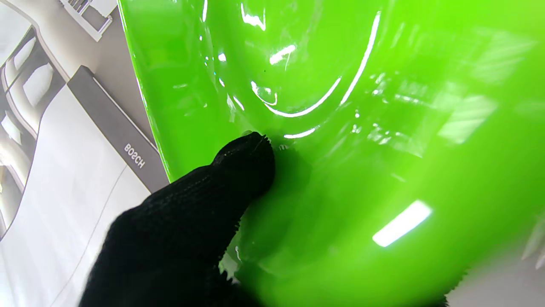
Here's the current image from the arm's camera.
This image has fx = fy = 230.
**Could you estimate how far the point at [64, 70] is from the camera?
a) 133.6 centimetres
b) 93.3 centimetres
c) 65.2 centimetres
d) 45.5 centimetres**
d

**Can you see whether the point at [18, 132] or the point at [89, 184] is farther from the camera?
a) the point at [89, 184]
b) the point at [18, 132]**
b

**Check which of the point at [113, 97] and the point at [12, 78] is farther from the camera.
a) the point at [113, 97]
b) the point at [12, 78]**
b

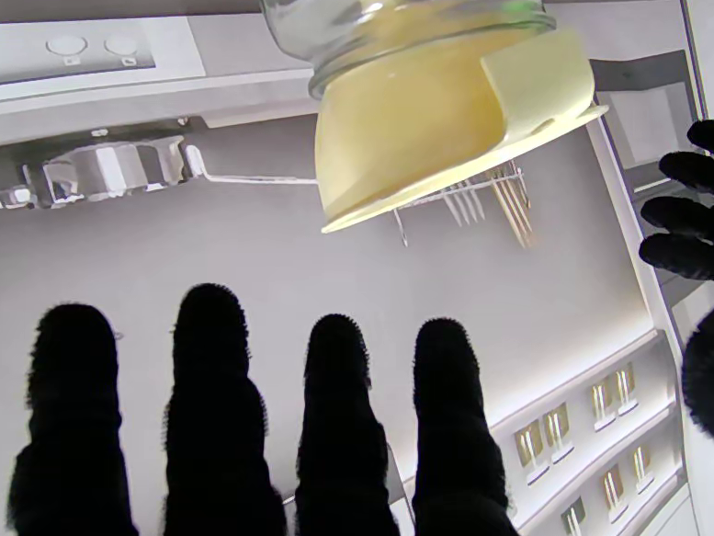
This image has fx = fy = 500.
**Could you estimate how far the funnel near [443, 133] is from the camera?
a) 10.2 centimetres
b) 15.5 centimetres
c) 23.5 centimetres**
b

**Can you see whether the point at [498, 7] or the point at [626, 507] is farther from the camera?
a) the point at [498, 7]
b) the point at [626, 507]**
b

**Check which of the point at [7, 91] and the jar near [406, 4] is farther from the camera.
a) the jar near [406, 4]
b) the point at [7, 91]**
b

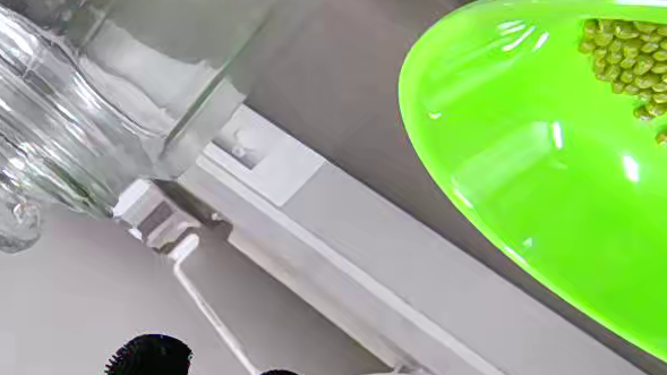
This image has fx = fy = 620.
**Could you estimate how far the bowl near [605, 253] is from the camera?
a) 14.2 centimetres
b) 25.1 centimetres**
b

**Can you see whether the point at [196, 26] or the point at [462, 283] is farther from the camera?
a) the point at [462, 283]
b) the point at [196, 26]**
a

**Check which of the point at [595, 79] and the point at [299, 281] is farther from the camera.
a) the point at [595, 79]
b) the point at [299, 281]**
b

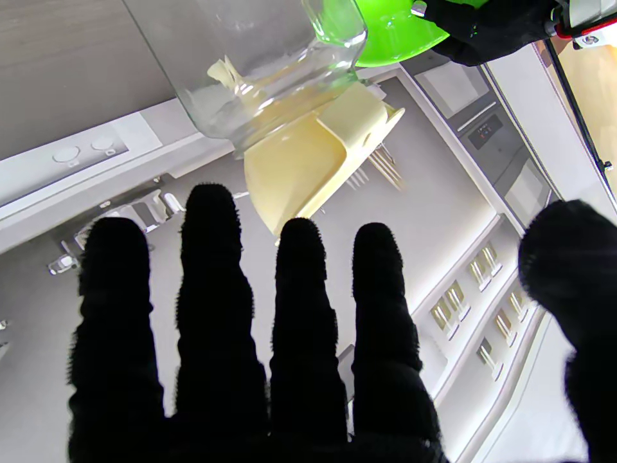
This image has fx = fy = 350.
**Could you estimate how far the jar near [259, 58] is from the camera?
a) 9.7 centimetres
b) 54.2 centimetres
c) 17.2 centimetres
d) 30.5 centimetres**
c

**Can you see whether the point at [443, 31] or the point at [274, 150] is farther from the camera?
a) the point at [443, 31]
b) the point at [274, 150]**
a

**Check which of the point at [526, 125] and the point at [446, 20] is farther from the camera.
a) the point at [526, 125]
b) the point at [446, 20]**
a

